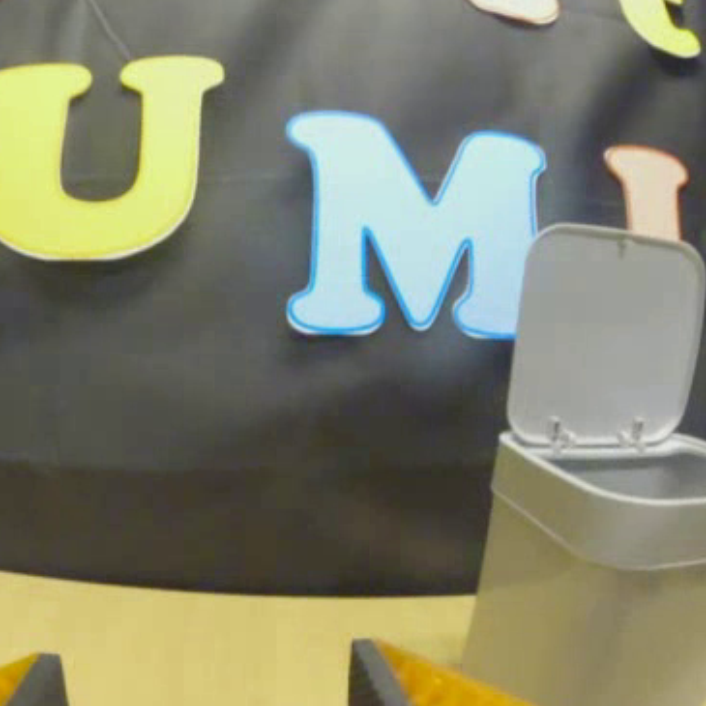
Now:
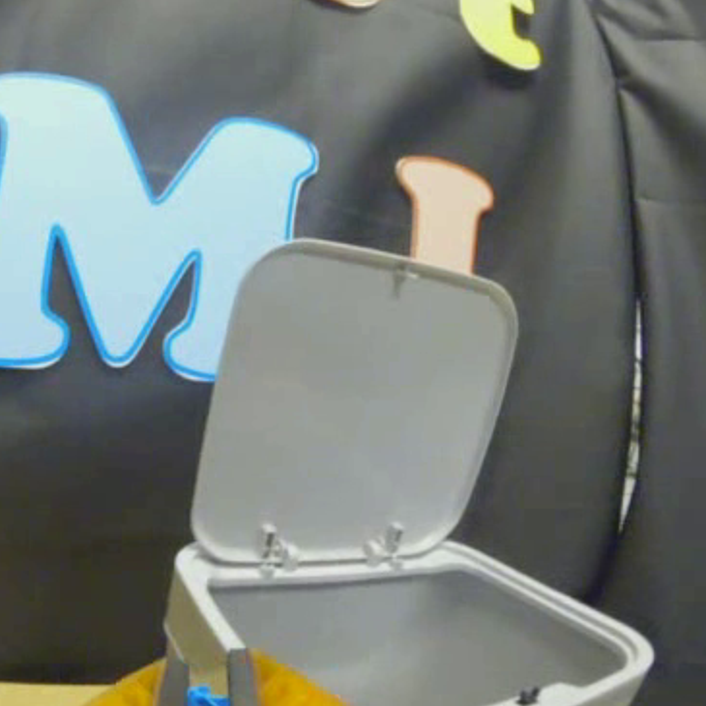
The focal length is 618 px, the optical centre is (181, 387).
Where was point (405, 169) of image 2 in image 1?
[612, 157]
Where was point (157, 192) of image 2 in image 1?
[433, 196]
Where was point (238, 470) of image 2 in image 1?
[533, 379]
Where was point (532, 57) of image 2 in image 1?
[692, 44]
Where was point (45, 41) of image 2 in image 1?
[318, 82]
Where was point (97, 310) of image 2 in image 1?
[403, 288]
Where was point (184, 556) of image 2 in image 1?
[503, 438]
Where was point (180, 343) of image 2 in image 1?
[465, 309]
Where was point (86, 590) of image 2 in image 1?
[402, 513]
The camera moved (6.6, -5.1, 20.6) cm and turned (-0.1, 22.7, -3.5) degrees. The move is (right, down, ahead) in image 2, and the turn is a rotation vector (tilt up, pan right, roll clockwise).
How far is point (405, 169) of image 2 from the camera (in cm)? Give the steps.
Match in image 1: (612, 157)
Lens distortion: too large to triangulate
Depth ~ 73.3 cm
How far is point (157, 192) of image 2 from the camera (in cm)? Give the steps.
Match in image 1: (433, 196)
Lens distortion: too large to triangulate
Depth ~ 62.8 cm
